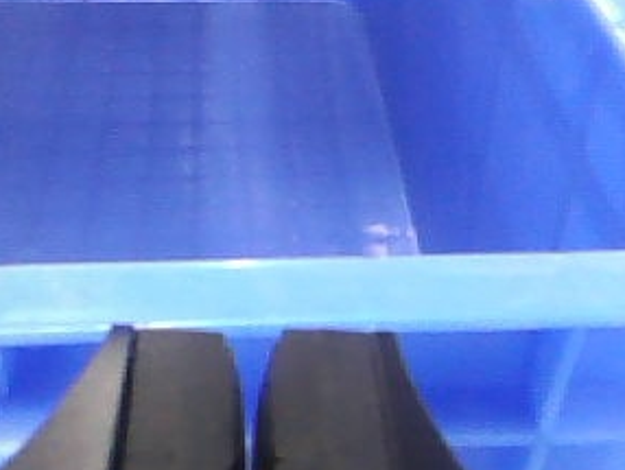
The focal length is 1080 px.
Operator: Along the viewing direction, how far away is the empty blue crate at (x=197, y=278) (millimeters)?
Robot: 145mm from the camera.
Operator: Is the spot at pixel (x=543, y=381) or is the spot at pixel (x=525, y=90) the farther one from the camera?
Robot: The spot at pixel (x=525, y=90), by depth.
Operator: Can you tell how much farther the camera is from the spot at pixel (x=140, y=64) than from the spot at pixel (x=350, y=197) (millimeters)?
Robot: Something like 70mm.
Operator: does the camera sit more than 900mm from the spot at pixel (x=38, y=132)
Reply YES or NO.
Robot: NO
Operator: What's farther from the viewpoint: the spot at pixel (x=108, y=392) or the spot at pixel (x=223, y=60)?
Robot: The more distant is the spot at pixel (x=223, y=60).
